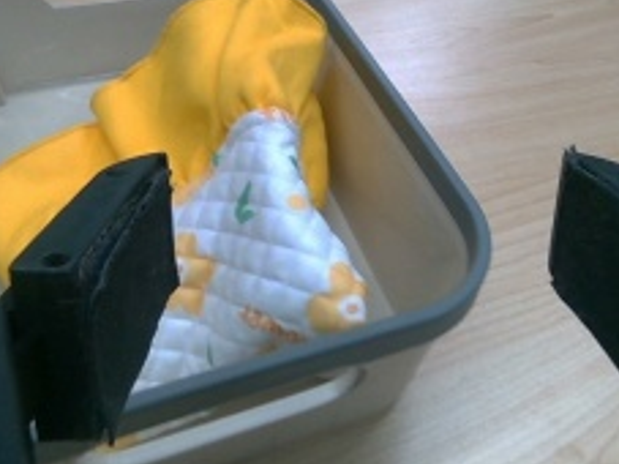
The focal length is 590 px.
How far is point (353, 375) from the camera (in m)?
0.189
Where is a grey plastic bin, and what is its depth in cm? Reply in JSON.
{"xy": [23, 23], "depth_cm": 33.5}
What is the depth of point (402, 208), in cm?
24.3
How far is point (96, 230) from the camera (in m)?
0.074
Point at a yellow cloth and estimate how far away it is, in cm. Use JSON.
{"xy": [233, 64], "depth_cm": 23.6}
